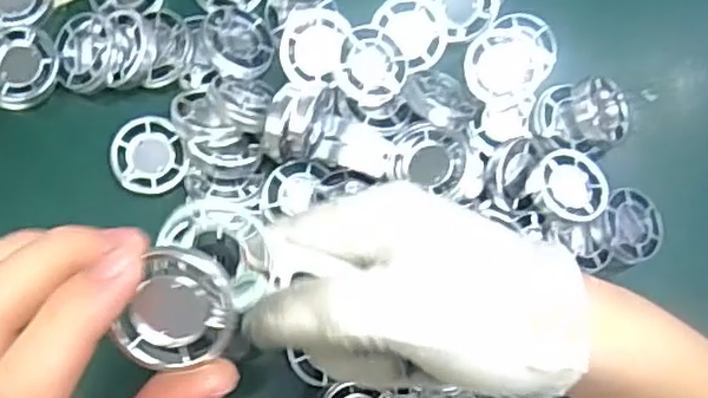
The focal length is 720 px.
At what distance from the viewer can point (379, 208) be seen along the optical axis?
0.256 metres

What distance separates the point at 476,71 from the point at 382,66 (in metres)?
0.049

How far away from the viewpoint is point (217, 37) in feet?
1.217

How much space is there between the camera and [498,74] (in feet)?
1.267

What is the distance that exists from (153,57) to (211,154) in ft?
0.197

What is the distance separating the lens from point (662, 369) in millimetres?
257

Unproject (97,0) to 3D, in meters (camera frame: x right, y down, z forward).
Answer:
(-0.135, -0.103, 0.378)

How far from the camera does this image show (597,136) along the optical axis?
0.380 meters

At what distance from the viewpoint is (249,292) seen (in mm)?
248

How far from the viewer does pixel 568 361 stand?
23.4cm

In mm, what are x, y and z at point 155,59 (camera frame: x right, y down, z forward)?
(-102, -70, 366)

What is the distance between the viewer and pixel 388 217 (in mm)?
255

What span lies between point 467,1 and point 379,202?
0.579ft

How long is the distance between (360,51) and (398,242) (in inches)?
5.92

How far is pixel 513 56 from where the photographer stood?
38.6 centimetres

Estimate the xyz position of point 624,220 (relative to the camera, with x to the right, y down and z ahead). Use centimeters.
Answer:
(13.6, 1.2, 37.6)
